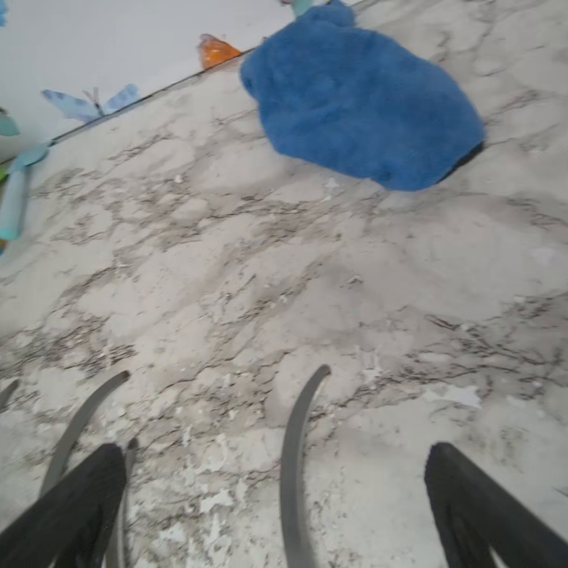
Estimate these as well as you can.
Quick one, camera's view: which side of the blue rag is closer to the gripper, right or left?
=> left
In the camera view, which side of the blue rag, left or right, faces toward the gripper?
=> left
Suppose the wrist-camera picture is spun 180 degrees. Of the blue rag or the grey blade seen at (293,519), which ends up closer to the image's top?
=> the grey blade
